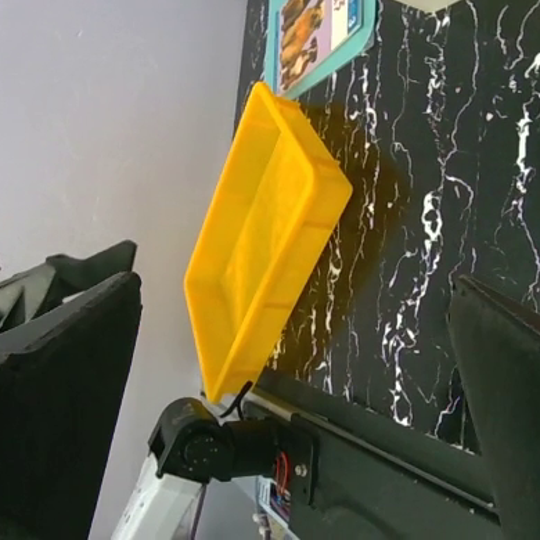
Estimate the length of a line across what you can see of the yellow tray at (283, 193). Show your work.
Actual size ≈ 38.6 cm
Edges: (208, 397), (308, 121)
Apparent size = √((308 - 208)² + (397 - 121)²) = 294 px
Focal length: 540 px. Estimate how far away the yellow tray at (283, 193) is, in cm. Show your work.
Depth = focal length × actual size / apparent size = 540 × 38.6 / 294 = 70.9 cm
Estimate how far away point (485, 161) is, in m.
0.425
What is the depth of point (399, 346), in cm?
48.8
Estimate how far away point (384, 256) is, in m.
0.525
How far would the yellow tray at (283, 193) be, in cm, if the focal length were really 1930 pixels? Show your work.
Depth = focal length × actual size / apparent size = 1930 × 38.6 / 294 = 253.4 cm
